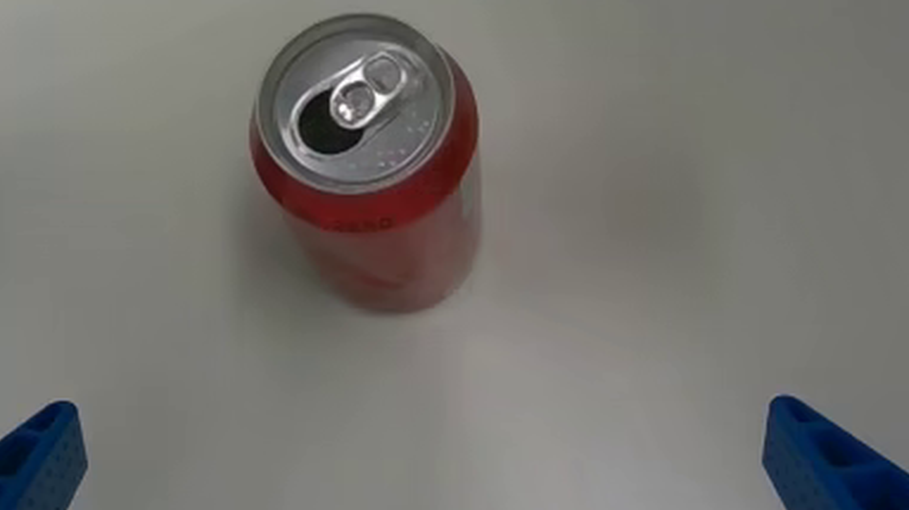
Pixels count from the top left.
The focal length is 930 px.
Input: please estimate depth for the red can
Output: The image puts the red can at a depth of 9.9 inches.
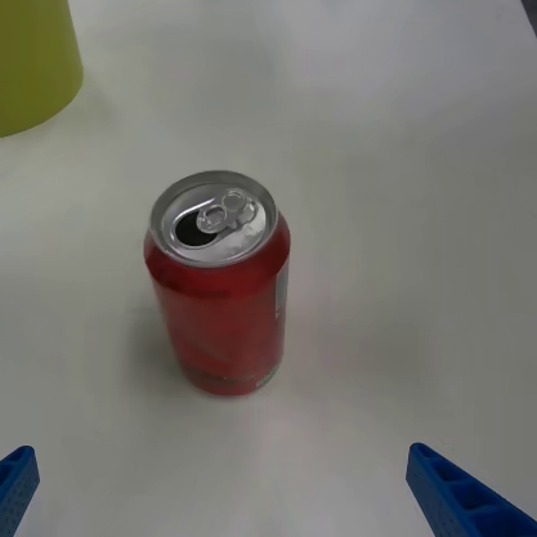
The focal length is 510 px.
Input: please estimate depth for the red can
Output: The image puts the red can at a depth of 8.1 inches.
